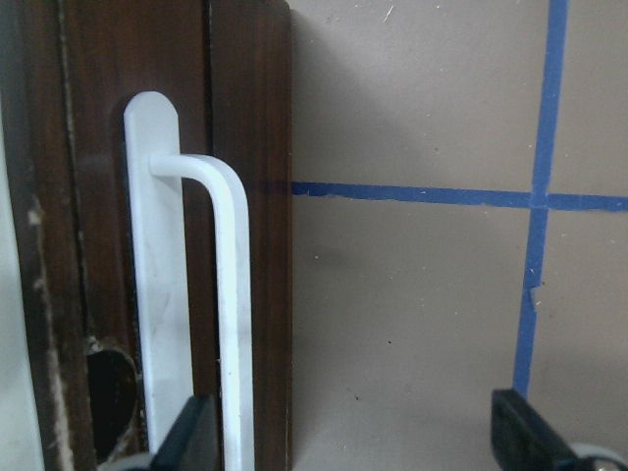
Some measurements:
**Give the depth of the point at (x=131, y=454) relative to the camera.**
16.2 cm.

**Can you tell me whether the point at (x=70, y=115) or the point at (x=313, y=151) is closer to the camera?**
The point at (x=70, y=115).

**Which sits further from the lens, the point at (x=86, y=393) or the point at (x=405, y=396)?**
The point at (x=405, y=396).

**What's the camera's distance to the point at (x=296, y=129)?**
31.0 cm.

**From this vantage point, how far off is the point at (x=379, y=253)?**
30.9 cm.

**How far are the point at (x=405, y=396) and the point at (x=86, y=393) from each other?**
23.5 cm.

